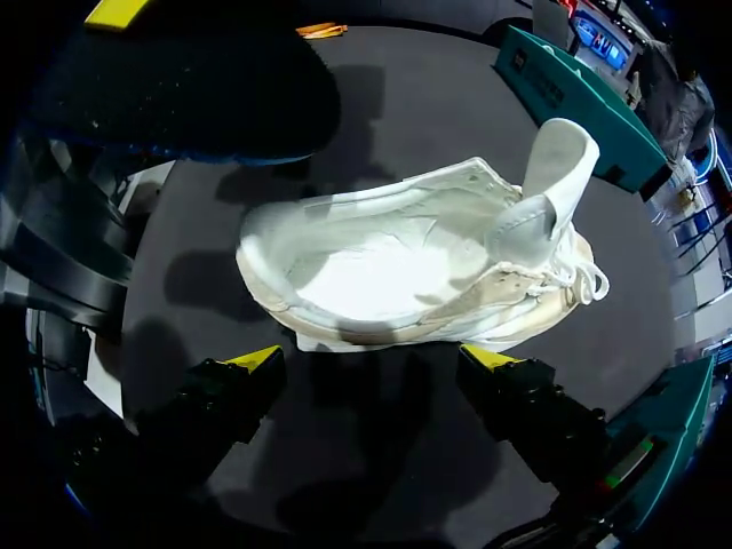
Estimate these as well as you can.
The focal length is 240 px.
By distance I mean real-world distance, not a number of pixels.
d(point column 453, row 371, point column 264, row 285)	16.3 centimeters
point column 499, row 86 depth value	35.5 centimeters
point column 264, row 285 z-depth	9.4 centimeters
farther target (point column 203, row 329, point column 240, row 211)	Point column 240, row 211
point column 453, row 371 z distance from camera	17.9 centimeters
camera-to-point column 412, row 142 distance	26.8 centimeters
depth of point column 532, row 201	6.5 centimeters
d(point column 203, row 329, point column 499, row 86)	64.4 centimeters
